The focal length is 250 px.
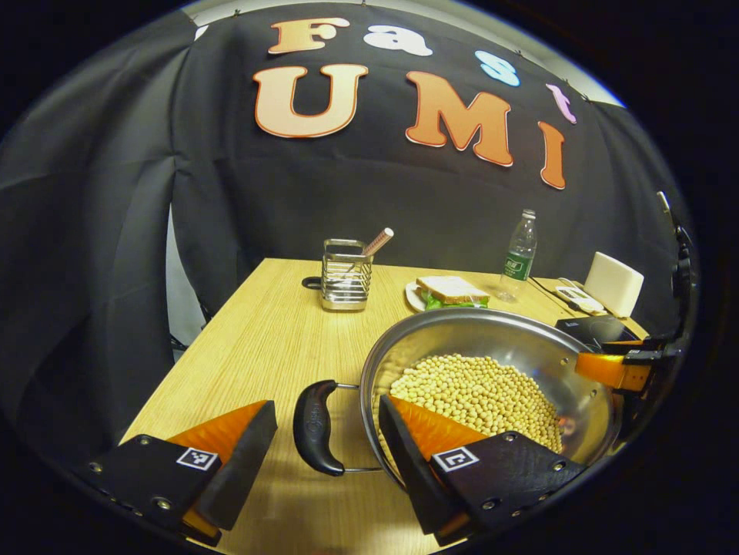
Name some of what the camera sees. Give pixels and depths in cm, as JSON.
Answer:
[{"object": "wooden table", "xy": [270, 347], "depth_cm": 26.0}, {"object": "steel pot", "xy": [486, 324], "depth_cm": 27.2}]

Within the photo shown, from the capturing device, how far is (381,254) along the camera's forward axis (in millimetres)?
708

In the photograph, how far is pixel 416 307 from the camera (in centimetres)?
41.5

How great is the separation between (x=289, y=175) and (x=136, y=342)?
0.646 metres

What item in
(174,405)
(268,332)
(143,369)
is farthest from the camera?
(143,369)

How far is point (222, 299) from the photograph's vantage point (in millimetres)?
679

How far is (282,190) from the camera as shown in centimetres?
60.6

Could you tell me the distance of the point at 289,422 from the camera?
0.548ft

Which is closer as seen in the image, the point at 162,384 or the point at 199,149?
the point at 162,384

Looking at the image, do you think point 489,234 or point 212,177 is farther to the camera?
point 489,234

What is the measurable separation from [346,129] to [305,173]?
18.0cm

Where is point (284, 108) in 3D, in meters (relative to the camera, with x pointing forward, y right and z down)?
(0.485, -0.200, -0.524)

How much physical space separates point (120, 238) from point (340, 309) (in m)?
0.518

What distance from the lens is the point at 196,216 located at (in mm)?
539

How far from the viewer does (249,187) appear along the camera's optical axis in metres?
0.586

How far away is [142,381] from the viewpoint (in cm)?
37.4

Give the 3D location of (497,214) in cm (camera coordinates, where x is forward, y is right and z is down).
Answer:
(67.5, 41.0, -21.9)

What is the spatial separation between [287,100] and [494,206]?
688 millimetres
